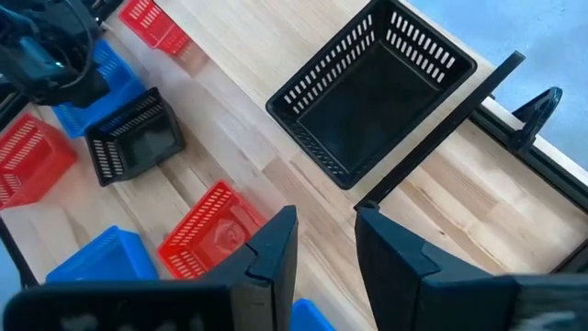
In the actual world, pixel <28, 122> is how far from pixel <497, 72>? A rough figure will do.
74 cm.
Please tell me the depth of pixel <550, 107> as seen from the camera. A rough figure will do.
37 cm.
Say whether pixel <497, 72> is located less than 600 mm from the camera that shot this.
Yes.
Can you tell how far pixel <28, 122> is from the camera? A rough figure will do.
55 cm.
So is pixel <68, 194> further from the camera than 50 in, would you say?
No.
